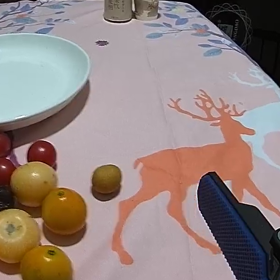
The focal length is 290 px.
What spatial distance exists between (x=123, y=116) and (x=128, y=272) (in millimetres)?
199

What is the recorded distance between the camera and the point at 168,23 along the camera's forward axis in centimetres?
62.6

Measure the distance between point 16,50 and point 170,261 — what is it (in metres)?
0.406

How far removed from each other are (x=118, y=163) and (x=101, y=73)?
18.7cm

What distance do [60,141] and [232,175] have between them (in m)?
0.190

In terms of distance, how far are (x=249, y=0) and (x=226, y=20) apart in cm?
18.6

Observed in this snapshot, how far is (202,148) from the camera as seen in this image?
32.5 cm

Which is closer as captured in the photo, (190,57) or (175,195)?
(175,195)

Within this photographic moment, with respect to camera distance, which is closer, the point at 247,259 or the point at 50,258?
the point at 247,259

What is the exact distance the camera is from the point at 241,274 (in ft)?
0.261

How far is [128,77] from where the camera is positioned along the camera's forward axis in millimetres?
429

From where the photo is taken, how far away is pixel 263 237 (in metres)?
0.079

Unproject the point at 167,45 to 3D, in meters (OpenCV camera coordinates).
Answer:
(0.057, -0.177, 0.532)

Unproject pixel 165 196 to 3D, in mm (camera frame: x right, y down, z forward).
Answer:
(25, 53, 269)

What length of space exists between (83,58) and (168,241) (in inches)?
10.98

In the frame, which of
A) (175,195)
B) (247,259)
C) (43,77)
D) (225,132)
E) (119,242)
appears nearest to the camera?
(247,259)

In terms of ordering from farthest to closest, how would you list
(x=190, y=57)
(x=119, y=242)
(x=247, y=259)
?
(x=190, y=57), (x=119, y=242), (x=247, y=259)

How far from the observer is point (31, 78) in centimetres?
39.2

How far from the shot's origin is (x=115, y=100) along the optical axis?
0.382m

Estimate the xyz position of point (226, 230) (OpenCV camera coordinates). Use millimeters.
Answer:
(30, 31, 93)

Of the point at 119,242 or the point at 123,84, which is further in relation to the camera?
the point at 123,84

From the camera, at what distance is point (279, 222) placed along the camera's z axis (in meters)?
0.248

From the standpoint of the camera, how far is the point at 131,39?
54.6 cm
